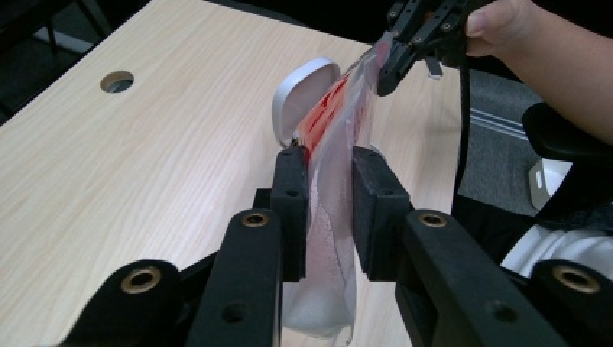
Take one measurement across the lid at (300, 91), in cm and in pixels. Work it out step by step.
Real size ≈ 7.2 cm
Opposite edges: (273, 129), (326, 58)
Apparent size = √((326 − 273)² + (129 − 58)²) = 89 px
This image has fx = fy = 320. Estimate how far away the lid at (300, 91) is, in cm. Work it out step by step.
Depth = focal length × real size / apparent size = 320 × 7.2 / 89 = 25.9 cm
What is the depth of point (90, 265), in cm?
33.4
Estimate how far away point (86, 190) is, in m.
0.38
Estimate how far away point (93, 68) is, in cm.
49.2
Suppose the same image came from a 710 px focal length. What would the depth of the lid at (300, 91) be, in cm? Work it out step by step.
Depth = focal length × real size / apparent size = 710 × 7.2 / 89 = 57.4 cm
